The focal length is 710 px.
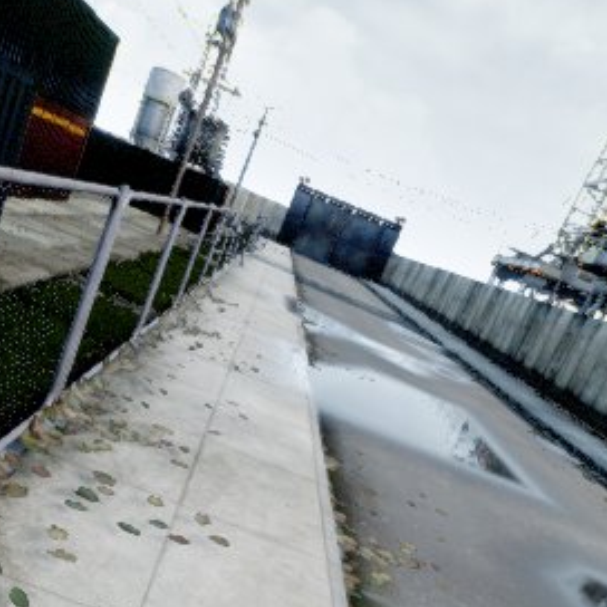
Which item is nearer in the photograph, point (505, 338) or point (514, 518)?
point (514, 518)

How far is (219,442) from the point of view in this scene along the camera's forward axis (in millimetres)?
7641

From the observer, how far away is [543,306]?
3276cm

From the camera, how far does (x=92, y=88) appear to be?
25.5 m

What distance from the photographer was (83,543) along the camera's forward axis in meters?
4.54

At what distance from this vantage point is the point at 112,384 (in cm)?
808

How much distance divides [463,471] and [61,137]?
725 inches

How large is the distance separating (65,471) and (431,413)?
1149 cm

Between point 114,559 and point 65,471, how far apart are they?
3.92ft

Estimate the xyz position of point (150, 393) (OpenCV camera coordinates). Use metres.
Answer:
(-1.78, 1.08, 8.09)

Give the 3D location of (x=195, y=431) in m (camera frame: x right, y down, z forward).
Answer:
(-1.20, 1.44, 7.67)

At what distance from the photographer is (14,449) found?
5.47m

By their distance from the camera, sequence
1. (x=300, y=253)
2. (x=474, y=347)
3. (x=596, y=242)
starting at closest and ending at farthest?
(x=474, y=347), (x=596, y=242), (x=300, y=253)

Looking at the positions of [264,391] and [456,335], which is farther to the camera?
[456,335]

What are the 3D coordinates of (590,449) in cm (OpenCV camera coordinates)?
(753, 398, 1908)

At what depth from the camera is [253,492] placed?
6655mm

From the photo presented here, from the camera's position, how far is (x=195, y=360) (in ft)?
35.7

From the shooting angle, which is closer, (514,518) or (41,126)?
(514,518)

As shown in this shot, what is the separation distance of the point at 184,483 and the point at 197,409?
2323 millimetres

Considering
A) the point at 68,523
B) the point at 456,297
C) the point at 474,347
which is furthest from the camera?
the point at 456,297

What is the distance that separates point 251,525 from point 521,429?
573 inches

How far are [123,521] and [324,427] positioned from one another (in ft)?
20.1

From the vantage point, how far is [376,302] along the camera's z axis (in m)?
47.4
